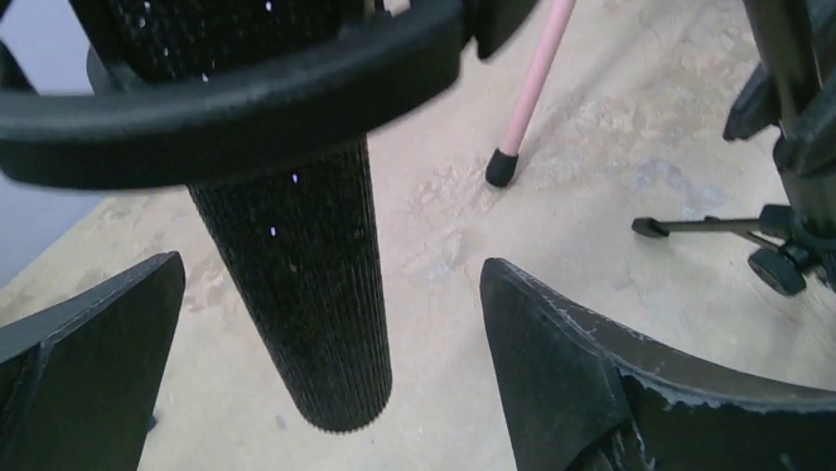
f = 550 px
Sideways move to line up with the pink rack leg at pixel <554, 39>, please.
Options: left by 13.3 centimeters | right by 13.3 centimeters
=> right by 13.3 centimeters
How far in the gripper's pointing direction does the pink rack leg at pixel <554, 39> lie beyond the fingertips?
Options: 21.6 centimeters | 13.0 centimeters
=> 21.6 centimeters
